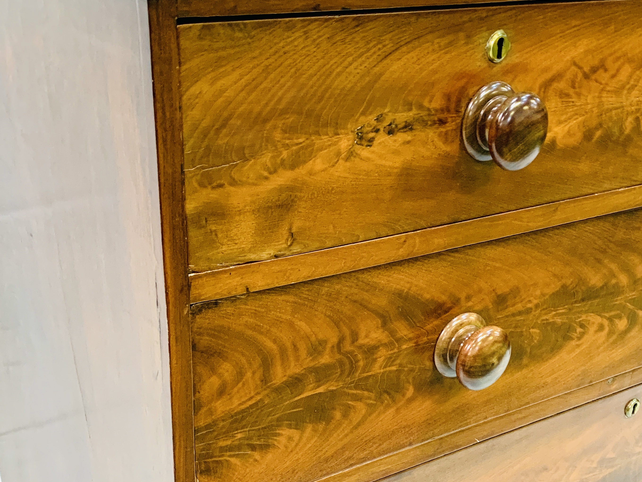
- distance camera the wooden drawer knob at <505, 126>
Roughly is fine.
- About 39 inches
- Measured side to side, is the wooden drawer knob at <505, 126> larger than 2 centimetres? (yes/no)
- Yes
